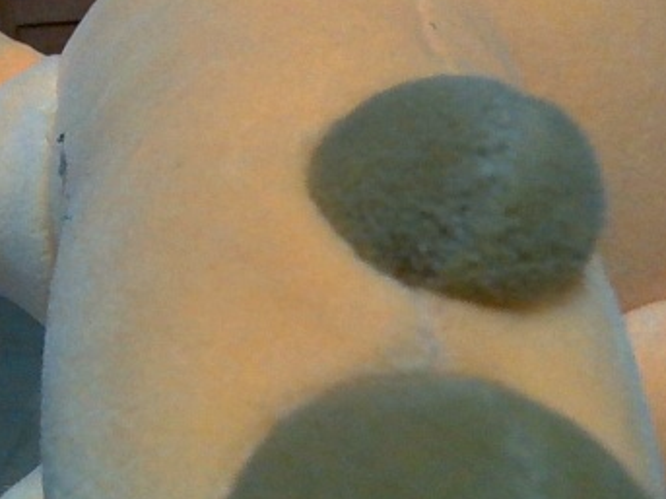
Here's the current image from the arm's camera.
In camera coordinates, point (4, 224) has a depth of 11.5 cm.
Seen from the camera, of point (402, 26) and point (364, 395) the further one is point (402, 26).
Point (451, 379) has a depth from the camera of 6.5 cm.
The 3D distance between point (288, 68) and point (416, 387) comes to 3.2 cm.
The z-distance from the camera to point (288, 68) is 7.4 cm.
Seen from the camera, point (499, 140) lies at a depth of 6.8 cm.
